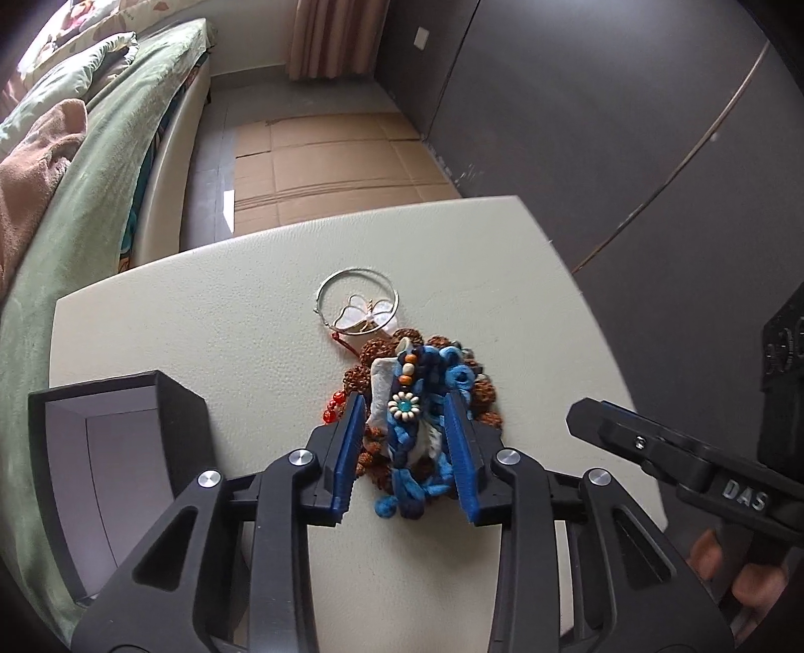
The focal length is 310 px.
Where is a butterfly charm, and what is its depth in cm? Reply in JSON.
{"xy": [361, 316], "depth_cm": 18.7}
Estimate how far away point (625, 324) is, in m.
0.511
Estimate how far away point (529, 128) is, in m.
0.593
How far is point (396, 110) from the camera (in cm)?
112.0
